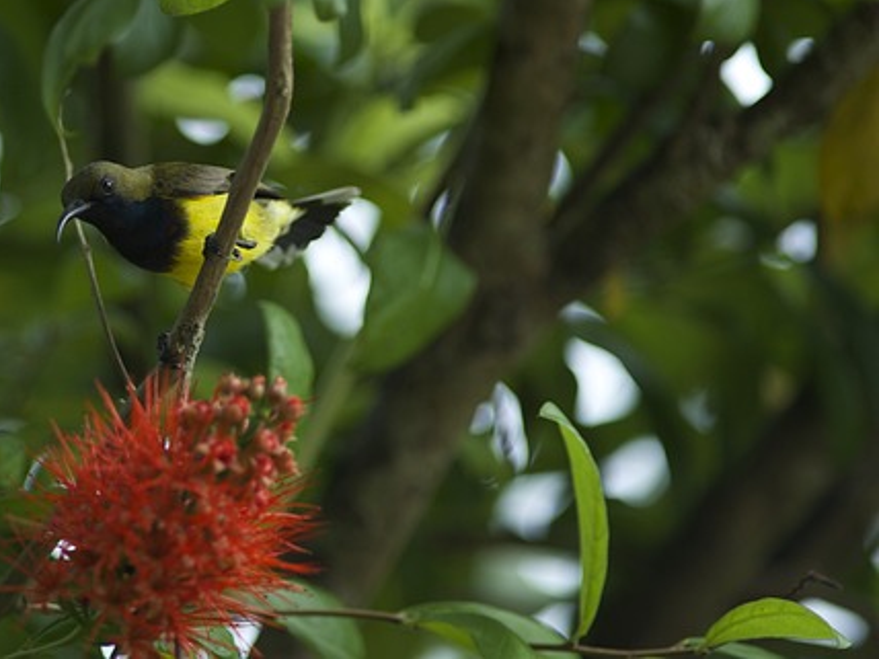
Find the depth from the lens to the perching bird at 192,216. 102.1 cm
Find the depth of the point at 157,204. 101.4 cm
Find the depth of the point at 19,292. 129.4 cm
